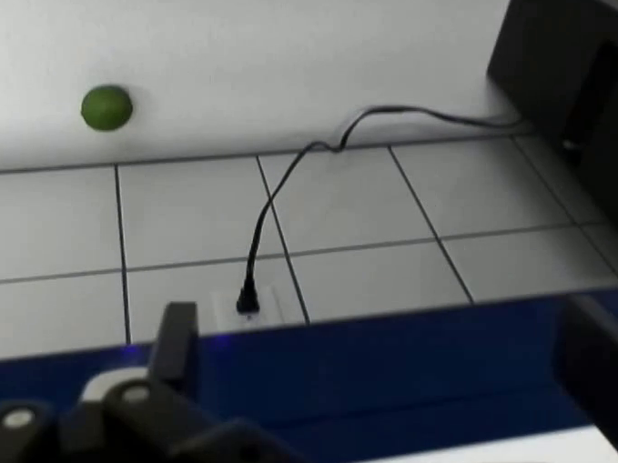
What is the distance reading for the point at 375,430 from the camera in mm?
280

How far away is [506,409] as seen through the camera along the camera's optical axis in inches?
11.69

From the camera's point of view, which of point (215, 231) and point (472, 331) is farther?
point (215, 231)

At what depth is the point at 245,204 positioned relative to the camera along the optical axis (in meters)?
0.89

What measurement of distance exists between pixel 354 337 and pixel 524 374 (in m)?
0.08

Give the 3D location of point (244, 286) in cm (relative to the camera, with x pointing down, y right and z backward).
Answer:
(6.5, -7.6, -76.8)

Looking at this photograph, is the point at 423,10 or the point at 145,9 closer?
the point at 145,9

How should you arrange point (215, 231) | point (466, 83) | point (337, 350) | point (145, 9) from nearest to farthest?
point (337, 350) → point (145, 9) → point (215, 231) → point (466, 83)

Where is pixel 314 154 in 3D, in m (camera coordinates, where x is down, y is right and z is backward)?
(-0.113, 0.006, -0.979)

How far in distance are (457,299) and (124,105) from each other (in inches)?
18.67

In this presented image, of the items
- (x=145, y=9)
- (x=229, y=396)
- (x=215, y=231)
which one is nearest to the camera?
(x=229, y=396)

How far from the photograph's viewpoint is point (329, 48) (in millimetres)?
877

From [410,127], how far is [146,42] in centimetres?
40.6

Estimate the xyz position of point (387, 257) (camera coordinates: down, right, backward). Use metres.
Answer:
(0.033, 0.097, -0.845)

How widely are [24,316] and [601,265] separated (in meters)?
0.70

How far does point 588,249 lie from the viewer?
2.936ft

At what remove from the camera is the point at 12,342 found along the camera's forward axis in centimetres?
68.5

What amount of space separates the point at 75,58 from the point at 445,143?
1.802 ft

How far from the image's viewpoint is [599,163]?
2.622 feet

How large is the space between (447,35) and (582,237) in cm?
32.1

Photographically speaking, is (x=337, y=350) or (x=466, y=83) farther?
(x=466, y=83)

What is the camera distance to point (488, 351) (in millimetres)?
318

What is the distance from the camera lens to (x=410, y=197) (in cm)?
93.2
